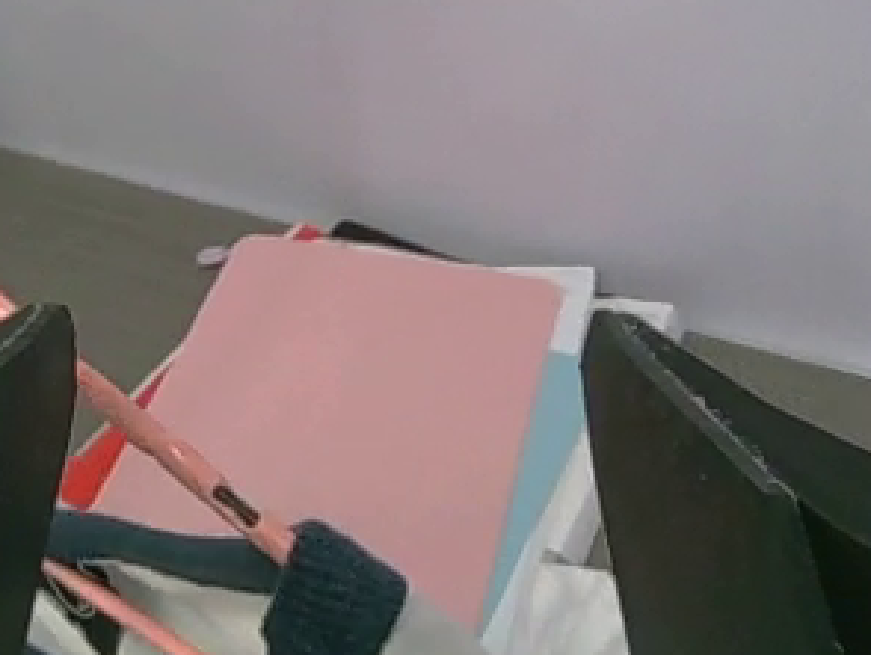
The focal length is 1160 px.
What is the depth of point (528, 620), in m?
0.566
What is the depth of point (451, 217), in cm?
77.7
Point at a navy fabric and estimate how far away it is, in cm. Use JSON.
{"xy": [336, 603], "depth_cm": 14.4}
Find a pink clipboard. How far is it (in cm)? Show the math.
Pixel: (356, 386)
Opposite edges: (171, 368), (518, 457)
Span in the image = √((518 - 171)² + (457 - 368)²) = 358 px
Real span ≈ 21.6 cm
Depth = focal length × real span / span in the image = 1160 × 21.6 / 358 = 70.0 cm
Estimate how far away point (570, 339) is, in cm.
69.7
